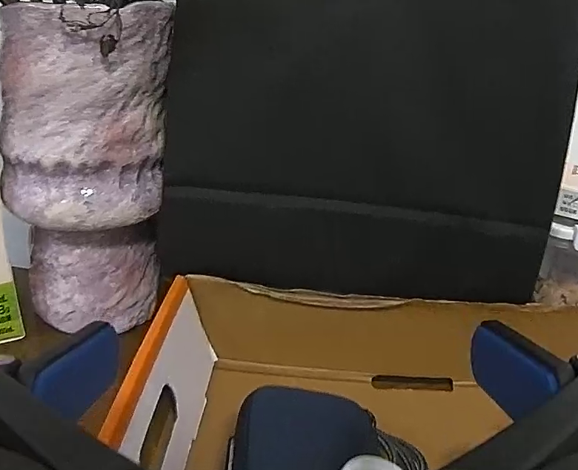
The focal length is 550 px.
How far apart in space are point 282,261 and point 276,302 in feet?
0.090

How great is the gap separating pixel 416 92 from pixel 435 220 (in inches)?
3.22

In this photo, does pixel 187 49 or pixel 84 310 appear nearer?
pixel 187 49

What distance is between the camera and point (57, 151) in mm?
321

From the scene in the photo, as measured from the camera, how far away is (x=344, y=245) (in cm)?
35.1

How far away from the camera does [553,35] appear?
11.29 inches

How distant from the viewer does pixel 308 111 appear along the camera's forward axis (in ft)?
1.063

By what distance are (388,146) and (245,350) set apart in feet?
0.547

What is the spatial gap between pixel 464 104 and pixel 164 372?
0.759ft

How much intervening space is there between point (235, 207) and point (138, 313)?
127 mm

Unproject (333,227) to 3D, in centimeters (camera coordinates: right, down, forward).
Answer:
(2.8, -0.4, 34.7)

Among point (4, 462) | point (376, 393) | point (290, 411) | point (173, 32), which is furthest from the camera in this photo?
point (376, 393)

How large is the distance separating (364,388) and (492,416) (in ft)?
0.302

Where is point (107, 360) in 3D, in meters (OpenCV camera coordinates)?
(-0.045, 0.032, 0.132)

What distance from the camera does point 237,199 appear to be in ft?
1.129

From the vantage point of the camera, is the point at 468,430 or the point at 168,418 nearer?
the point at 168,418

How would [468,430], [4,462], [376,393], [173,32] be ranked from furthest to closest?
1. [376,393]
2. [468,430]
3. [173,32]
4. [4,462]

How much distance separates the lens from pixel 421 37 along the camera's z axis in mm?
301

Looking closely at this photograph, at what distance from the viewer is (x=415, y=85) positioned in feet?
1.025

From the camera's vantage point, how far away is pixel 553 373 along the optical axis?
3.93 inches

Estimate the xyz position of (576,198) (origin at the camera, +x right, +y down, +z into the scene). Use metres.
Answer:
(0.197, -0.022, 0.344)

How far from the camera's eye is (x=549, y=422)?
74 millimetres

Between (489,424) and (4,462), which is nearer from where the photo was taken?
(4,462)
